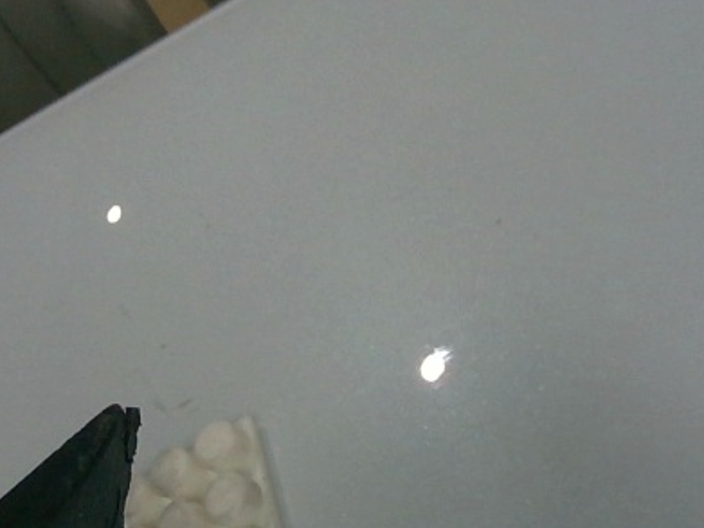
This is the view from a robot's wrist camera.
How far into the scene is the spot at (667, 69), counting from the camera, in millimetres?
about 406 mm
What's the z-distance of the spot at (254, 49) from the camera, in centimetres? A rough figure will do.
about 61 cm
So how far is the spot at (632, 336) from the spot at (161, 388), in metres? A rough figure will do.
about 0.29 m
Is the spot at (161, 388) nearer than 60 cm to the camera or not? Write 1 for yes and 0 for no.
1
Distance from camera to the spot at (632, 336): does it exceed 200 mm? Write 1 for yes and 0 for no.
1
